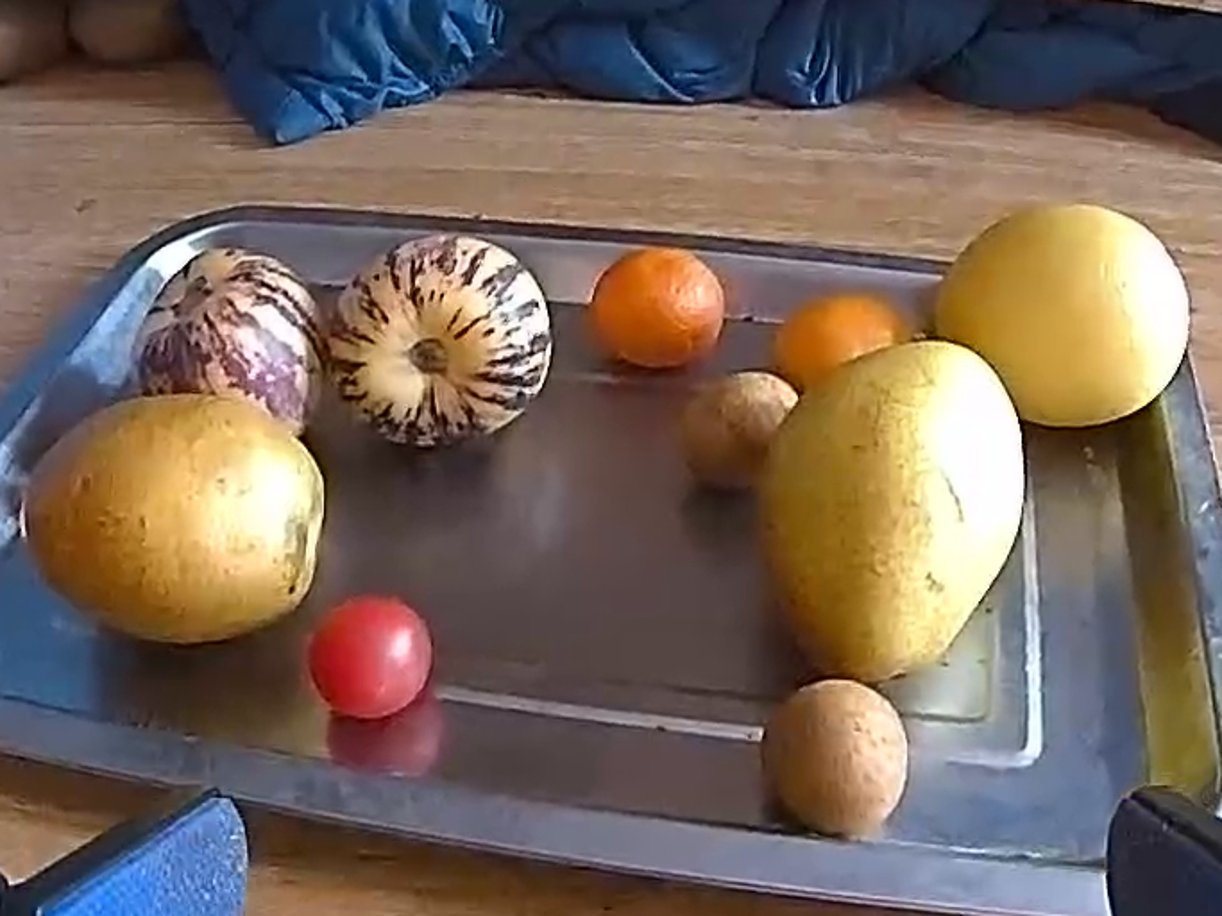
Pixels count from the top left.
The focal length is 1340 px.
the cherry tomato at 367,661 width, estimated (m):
0.025
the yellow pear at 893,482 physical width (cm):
5.4
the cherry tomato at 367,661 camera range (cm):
25.3
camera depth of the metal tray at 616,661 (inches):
10.8
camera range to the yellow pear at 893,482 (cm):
24.8
